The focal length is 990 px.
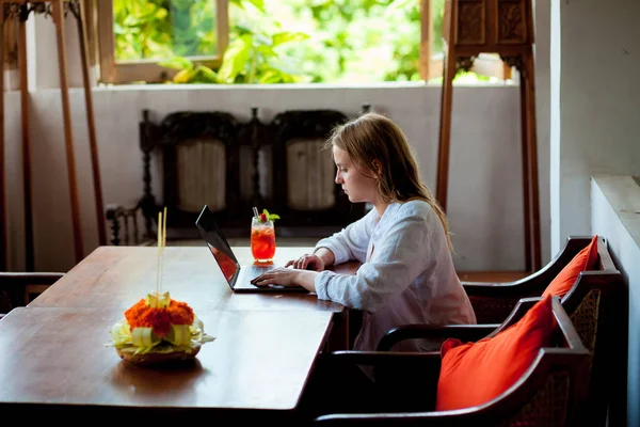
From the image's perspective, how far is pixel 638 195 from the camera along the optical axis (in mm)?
3025

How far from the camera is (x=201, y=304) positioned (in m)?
2.57

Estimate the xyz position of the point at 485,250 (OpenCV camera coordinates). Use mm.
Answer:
(925, 205, 5527)

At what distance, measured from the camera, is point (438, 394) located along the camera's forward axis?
216 cm

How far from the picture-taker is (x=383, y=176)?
271 cm

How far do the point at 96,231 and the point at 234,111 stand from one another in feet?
3.39

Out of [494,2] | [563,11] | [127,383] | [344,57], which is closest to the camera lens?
[127,383]

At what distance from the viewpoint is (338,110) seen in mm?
5465

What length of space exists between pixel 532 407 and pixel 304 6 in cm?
639

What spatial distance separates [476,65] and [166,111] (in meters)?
1.85

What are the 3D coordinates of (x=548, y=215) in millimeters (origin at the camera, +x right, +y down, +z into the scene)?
(1230, 9, 5328)

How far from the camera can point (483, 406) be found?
178 cm

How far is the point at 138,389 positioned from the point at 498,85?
12.7ft

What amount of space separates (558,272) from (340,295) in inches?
26.4

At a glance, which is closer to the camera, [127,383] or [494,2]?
[127,383]

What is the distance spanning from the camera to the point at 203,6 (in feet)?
18.8

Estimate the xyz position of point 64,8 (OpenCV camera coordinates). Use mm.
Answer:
(-1312, -1055, 5090)

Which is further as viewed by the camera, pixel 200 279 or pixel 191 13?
pixel 191 13

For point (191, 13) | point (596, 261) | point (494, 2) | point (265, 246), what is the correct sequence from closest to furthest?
point (596, 261) < point (265, 246) < point (494, 2) < point (191, 13)

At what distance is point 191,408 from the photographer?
69.2 inches

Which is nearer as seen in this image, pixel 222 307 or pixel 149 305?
pixel 149 305

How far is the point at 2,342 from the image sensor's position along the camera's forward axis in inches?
86.1

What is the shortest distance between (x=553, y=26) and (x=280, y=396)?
244 cm
